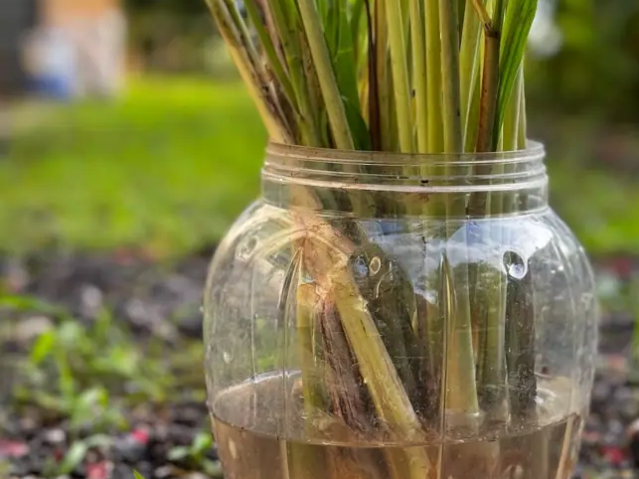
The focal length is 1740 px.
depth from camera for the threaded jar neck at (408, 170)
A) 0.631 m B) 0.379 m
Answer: A)
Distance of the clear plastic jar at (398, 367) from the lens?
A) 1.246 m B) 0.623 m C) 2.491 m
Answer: B)
